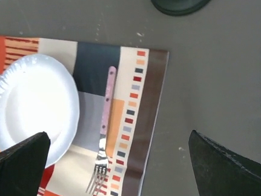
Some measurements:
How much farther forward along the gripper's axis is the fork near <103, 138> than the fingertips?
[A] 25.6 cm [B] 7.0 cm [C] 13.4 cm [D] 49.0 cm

[C] 13.4 cm

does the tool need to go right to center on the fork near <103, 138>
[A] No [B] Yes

[A] No

